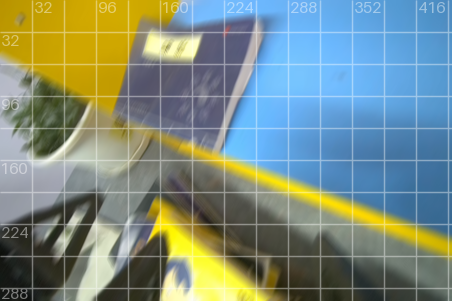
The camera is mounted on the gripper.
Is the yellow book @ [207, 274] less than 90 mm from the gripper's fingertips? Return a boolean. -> False
